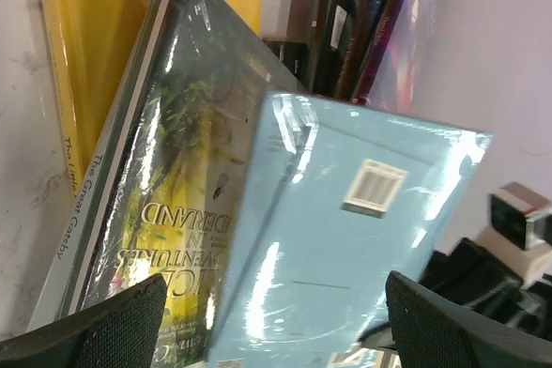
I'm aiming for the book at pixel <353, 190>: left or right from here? right
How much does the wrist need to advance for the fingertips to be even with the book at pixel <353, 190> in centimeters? 6.4 centimeters
